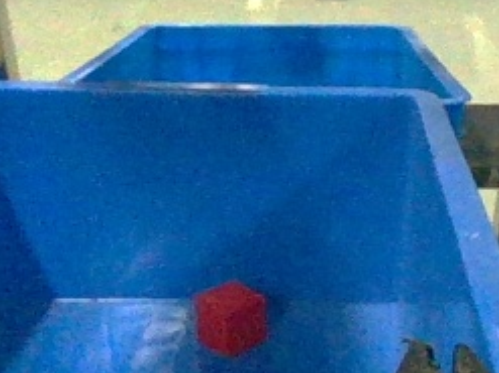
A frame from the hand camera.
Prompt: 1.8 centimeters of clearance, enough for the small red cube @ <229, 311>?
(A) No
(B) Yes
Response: (A)

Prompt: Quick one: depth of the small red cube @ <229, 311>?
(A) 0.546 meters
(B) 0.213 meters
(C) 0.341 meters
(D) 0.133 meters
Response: (A)

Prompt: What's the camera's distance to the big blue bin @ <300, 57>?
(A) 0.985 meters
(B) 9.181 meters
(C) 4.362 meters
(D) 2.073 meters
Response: (A)

